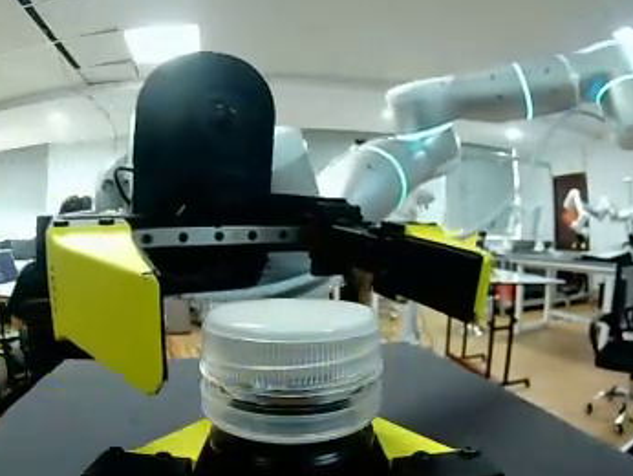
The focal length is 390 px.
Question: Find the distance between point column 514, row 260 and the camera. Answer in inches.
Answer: The camera is 130.5 in from point column 514, row 260.

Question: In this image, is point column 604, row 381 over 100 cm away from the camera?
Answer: Yes.

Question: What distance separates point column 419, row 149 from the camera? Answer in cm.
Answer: It's 57.5 cm away.

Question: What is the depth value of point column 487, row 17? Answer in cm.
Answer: Roughly 236.7 cm.

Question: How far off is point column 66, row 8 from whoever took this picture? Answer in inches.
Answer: Somewhere near 73.6 in.

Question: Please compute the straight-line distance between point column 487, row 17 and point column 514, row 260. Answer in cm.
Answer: About 215.2 cm.

